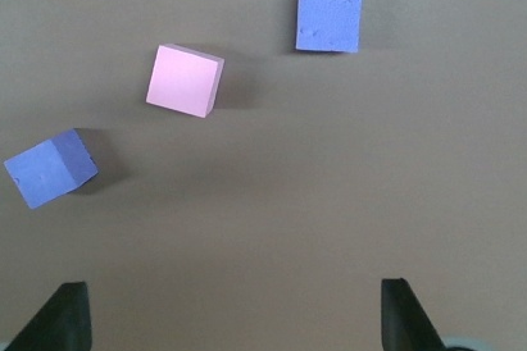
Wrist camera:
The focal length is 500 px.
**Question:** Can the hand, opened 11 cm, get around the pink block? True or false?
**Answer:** true

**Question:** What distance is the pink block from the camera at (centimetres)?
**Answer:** Close to 49.5 cm.

